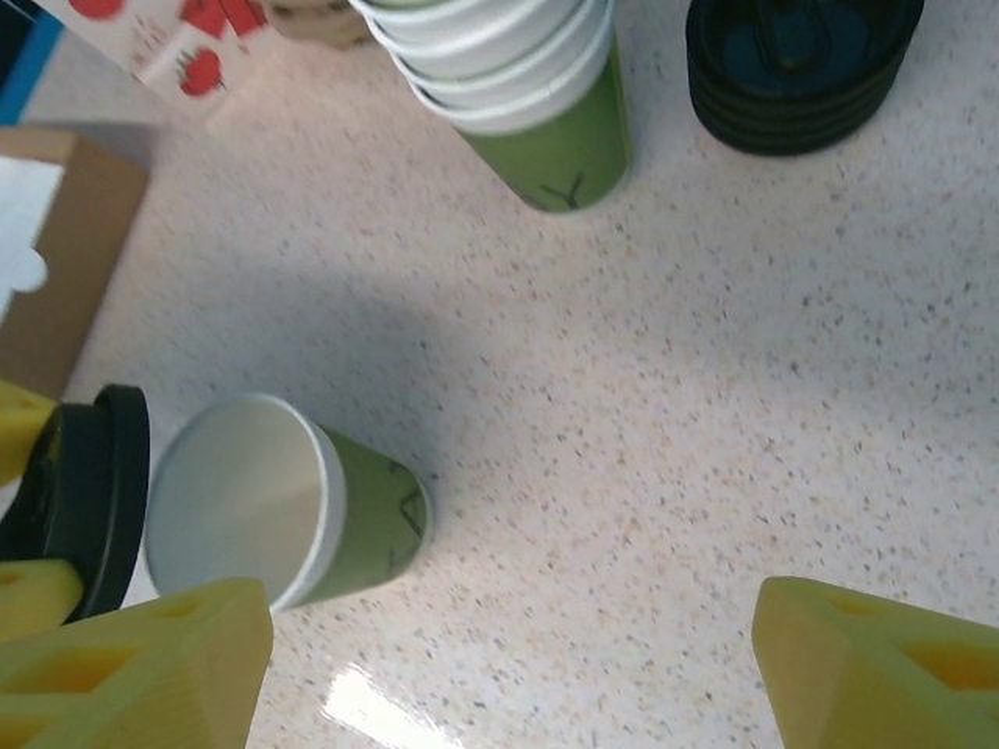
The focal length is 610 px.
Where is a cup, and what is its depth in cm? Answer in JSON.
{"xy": [266, 495], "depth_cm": 22.2}
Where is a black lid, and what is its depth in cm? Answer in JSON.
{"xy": [799, 70], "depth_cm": 25.8}
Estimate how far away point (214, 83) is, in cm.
45.6
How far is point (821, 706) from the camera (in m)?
0.075
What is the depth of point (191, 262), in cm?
43.5
